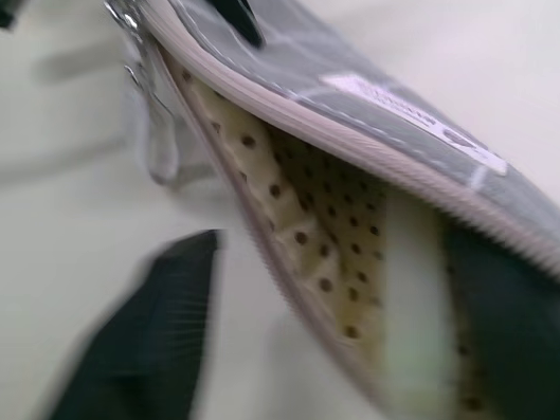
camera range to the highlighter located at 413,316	9.0 cm
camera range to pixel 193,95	10.3 cm
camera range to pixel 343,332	9.8 cm
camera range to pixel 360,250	10.1 cm
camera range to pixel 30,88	16.8 cm
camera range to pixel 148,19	10.1 cm
